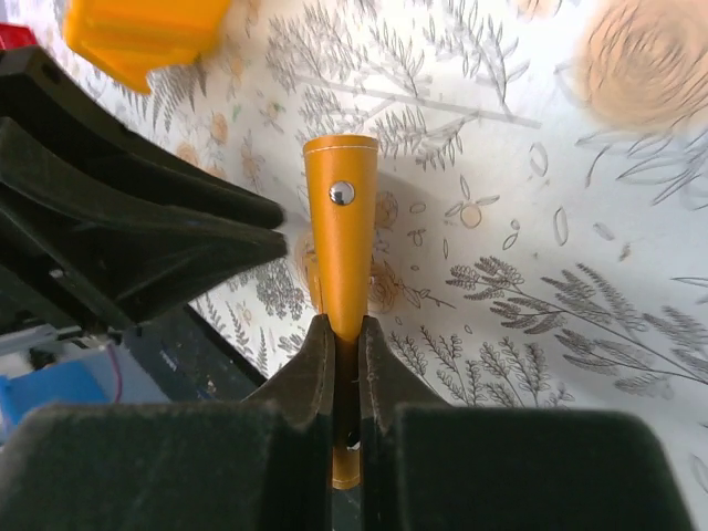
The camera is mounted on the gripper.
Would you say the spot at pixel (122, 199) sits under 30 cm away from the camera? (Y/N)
Y.
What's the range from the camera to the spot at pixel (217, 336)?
35.3 cm.
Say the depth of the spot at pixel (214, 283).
21.0 cm.
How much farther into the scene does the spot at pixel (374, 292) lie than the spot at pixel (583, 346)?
6.4 cm.
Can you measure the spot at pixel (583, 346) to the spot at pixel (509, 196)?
6.1 cm.
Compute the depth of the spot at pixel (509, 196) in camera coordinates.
16.1 cm.
